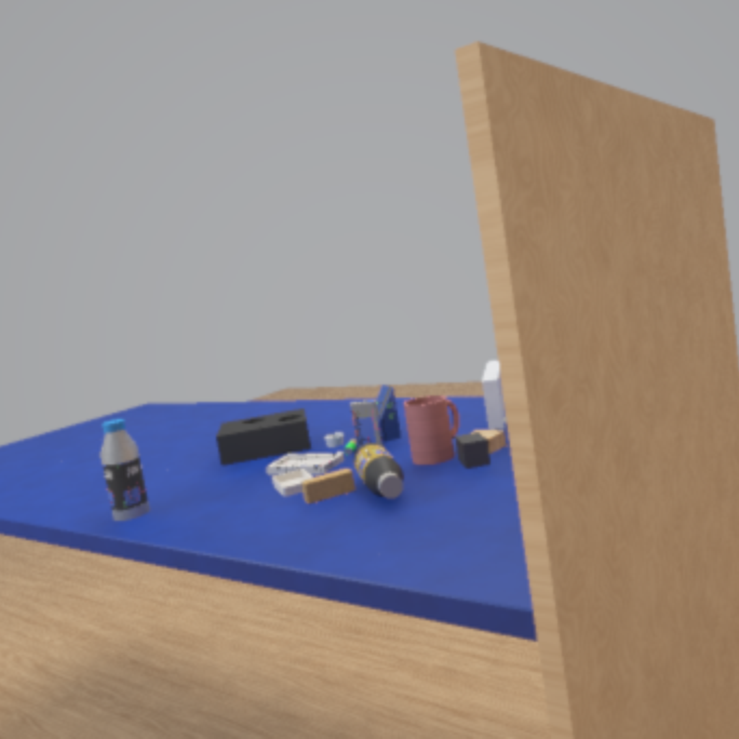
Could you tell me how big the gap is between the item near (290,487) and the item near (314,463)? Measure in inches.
0.7 inches.
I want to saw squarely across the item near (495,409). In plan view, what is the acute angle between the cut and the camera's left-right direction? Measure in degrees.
14°.
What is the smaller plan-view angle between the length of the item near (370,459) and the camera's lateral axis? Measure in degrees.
80°.
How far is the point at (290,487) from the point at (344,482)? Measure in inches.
3.4 inches.
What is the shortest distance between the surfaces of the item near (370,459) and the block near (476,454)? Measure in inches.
3.9 inches.
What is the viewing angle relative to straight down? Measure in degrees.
82°.
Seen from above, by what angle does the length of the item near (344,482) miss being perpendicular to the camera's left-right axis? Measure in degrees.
68°.
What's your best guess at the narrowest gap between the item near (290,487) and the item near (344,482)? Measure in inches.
1.7 inches.
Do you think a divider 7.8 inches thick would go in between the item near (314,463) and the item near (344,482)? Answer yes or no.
No.
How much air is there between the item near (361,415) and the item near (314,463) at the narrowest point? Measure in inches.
2.1 inches.
